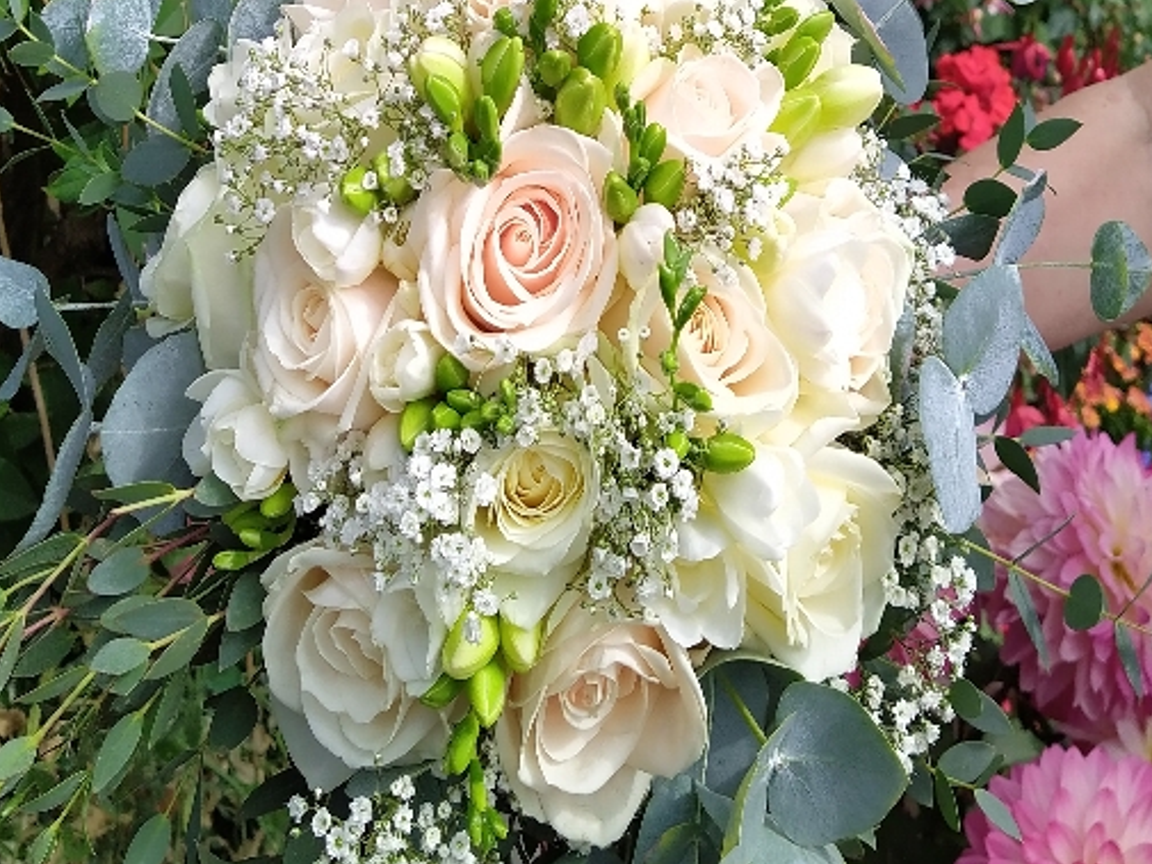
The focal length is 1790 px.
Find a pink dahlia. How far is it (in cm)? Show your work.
Position in the image: (1109, 550)
Edge pixels: (1089, 436), (1100, 737)
Size in the image = √((1100 − 1089)² + (737 − 436)²) = 301 px
Real size ≈ 12.0 cm
Depth = focal length × real size / size in the image = 1790 × 12.0 / 301 = 71.4 cm
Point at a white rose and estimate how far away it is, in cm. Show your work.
Position in the image: (598, 723)
Edge pixels: (550, 824), (646, 623)
Size in the image = √((646 − 550)² + (824 − 623)²) = 223 px
Real size ≈ 6.2 cm
Depth = focal length × real size / size in the image = 1790 × 6.2 / 223 = 49.8 cm
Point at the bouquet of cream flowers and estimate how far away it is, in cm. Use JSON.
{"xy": [553, 359], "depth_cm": 48.2}
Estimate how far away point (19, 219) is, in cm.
88.3
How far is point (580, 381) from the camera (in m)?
0.479
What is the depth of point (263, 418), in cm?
49.9
